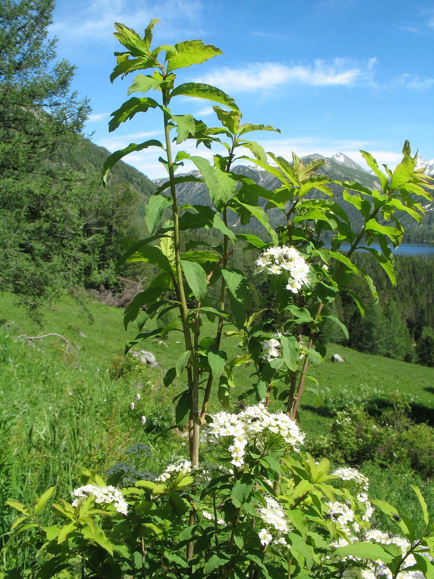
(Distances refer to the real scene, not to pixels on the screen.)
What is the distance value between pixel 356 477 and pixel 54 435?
2843 mm

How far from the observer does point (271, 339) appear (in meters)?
1.46

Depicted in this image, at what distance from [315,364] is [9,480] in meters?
2.25

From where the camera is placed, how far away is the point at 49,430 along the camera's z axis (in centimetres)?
337

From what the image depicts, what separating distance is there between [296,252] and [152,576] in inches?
51.8

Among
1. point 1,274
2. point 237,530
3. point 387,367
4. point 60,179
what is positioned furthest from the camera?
point 387,367

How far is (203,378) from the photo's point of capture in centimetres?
203

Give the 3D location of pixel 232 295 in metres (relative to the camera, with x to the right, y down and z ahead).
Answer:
(0.06, 0.02, 1.35)

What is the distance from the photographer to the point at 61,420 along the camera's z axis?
383 centimetres

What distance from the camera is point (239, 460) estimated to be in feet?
3.67

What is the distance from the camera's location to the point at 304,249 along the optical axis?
1.82m

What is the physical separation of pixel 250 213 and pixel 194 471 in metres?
1.02

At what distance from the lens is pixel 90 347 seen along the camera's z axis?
19.0 m

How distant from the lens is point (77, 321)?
2289cm

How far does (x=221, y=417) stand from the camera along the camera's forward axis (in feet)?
3.96

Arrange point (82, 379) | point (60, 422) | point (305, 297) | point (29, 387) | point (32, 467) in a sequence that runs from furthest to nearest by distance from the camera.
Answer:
point (82, 379), point (29, 387), point (60, 422), point (32, 467), point (305, 297)

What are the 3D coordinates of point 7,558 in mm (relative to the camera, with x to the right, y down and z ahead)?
(-1207, 1555, 2125)

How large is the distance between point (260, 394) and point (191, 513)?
0.50 m

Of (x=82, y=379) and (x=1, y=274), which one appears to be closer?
(x=82, y=379)

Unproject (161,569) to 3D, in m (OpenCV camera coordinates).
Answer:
(-0.20, 1.01, 1.33)

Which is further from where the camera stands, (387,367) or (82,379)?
(387,367)

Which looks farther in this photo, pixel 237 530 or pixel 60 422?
pixel 60 422

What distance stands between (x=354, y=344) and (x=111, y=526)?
5309 centimetres
